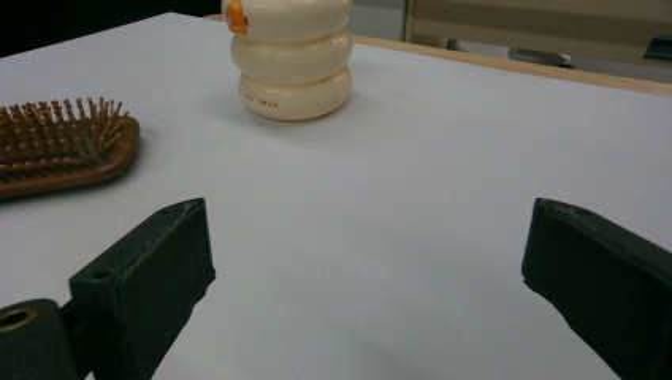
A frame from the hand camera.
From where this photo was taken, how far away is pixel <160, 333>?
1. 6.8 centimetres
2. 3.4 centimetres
1.
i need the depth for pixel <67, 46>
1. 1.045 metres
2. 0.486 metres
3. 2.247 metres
2.
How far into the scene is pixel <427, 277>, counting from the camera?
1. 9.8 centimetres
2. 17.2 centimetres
2.
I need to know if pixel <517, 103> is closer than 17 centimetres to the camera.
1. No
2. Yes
1.
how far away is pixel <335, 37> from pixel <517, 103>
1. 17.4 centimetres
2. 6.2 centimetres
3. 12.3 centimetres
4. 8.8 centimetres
1.
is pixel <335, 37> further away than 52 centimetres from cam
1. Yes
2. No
2.
